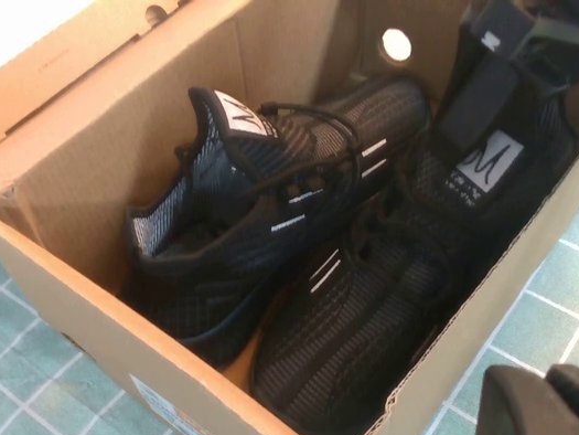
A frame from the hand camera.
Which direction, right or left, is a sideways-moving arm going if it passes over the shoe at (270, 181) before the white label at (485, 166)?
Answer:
Right
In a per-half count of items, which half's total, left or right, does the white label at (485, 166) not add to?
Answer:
Left
